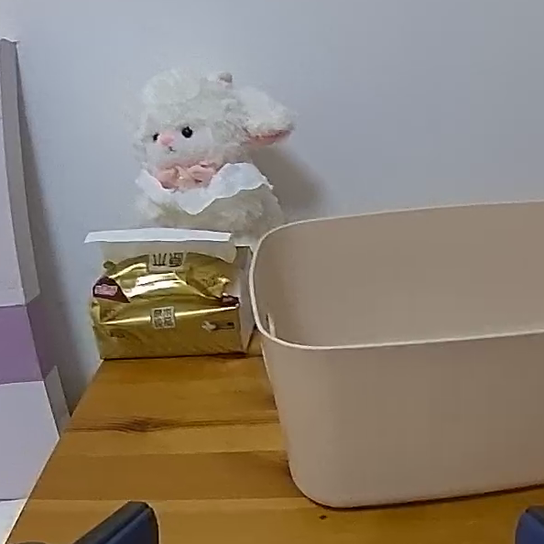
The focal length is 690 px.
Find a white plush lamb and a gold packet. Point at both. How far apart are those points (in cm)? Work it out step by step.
White plush lamb: at (202, 126), depth: about 61.2 cm
Gold packet: at (162, 300), depth: about 56.8 cm
Difference in the image plane: about 17.0 cm
Depth difference = 61.2 - 56.8 = 4.4 cm
Distance = sqrt(difference in the image plane^2 + depth difference^2) = sqrt(17.0^2 + 4.4^2) = 17.6 cm
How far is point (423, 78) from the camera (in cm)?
69.2
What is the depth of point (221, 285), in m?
0.568
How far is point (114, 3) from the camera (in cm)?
64.2
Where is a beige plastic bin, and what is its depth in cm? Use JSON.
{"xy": [483, 345], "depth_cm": 32.9}
